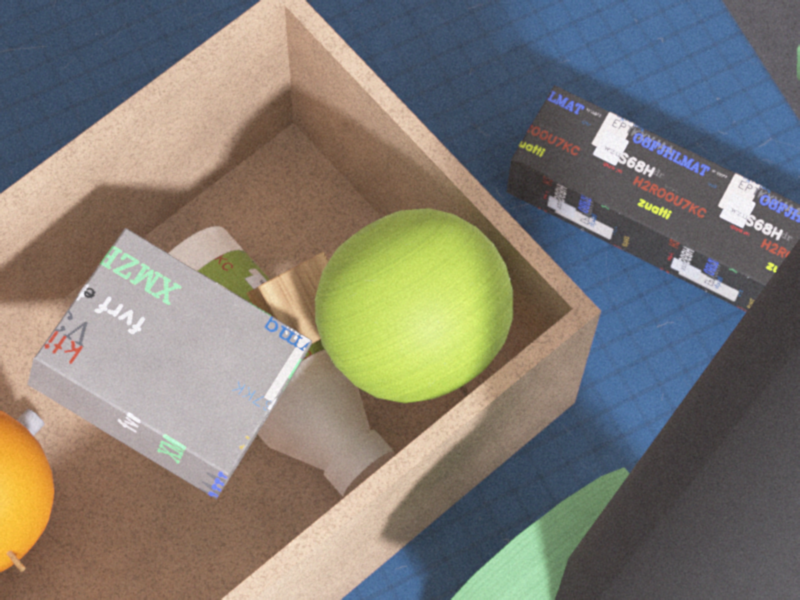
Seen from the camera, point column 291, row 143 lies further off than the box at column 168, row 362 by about 0.160 m.
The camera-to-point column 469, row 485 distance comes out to 0.958 m.
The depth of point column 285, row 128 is 1.028 m.
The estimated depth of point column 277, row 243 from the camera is 1.007 m.
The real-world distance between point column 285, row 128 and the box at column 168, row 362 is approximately 0.198 m.
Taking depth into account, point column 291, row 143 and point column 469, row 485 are 0.191 m apart.
